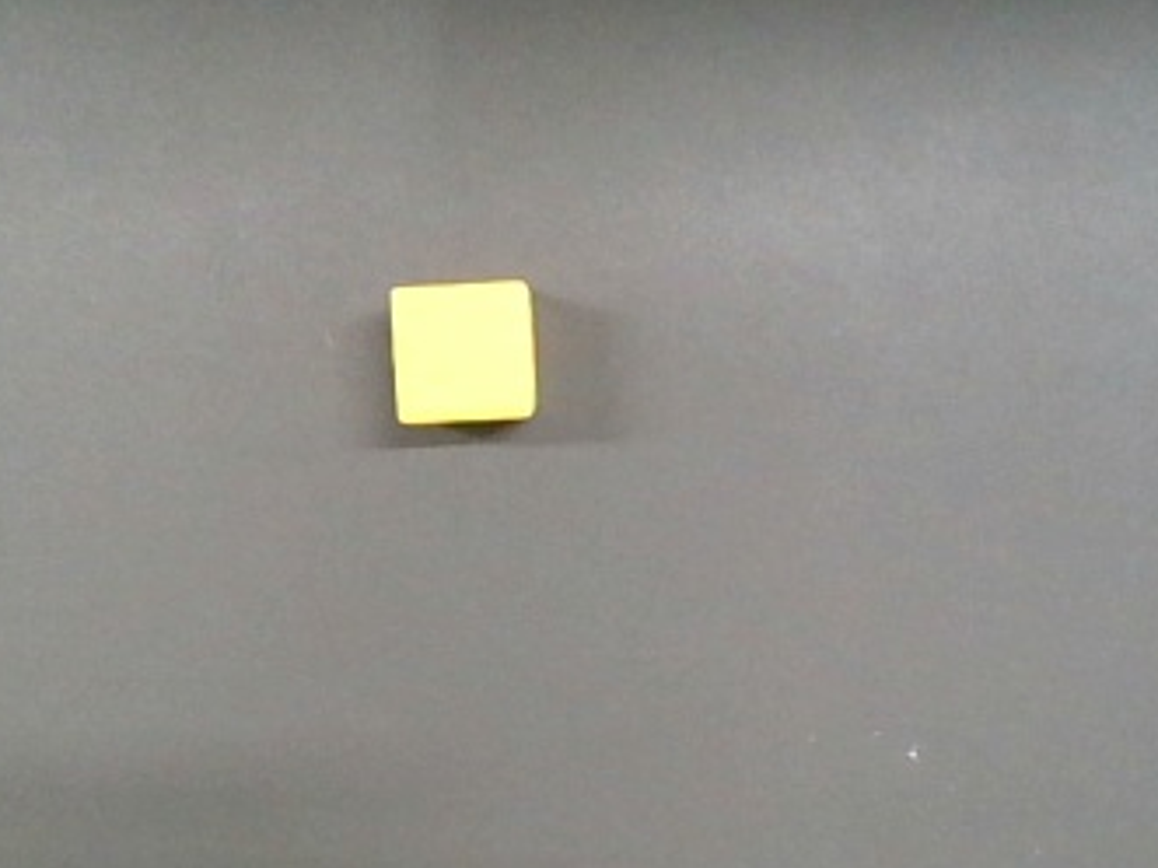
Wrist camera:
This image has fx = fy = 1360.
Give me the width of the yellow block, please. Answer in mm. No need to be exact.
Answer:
52
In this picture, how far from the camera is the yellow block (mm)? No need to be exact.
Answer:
499
